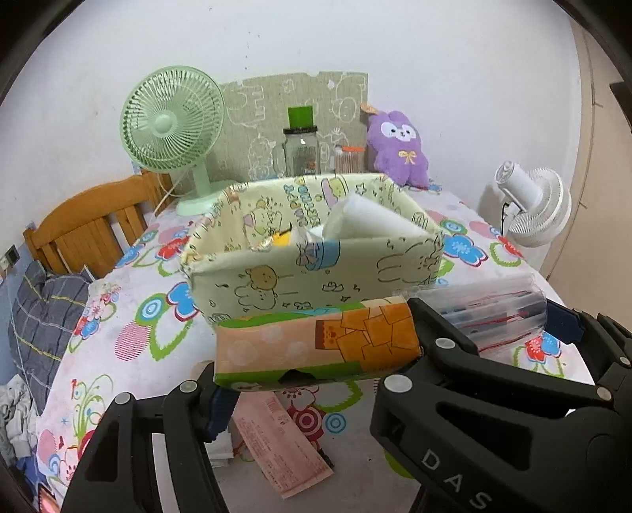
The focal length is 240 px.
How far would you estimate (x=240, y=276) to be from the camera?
0.514ft

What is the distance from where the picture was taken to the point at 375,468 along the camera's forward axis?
4.82 inches

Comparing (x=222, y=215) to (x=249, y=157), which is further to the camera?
(x=249, y=157)

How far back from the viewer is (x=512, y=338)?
10.2 cm

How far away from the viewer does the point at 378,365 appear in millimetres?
73

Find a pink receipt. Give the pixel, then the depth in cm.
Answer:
(283, 446), 13.2 cm

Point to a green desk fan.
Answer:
[173,126]

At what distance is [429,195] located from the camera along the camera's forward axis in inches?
18.34

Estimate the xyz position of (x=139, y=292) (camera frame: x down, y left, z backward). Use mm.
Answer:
(23, 252, -274)

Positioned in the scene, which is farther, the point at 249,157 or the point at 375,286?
the point at 249,157

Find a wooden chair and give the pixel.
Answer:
(91, 229)

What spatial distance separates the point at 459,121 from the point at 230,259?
29.60 inches

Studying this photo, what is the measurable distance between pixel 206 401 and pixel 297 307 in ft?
0.389

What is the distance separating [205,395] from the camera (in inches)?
2.74

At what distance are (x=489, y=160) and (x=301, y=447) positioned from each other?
35.51 inches

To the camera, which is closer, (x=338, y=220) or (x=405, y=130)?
(x=338, y=220)

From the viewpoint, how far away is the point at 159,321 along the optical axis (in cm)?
23.4

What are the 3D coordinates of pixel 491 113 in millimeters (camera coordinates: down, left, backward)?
(-518, -549, -492)

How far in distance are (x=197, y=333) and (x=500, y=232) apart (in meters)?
0.818

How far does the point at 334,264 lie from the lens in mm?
159
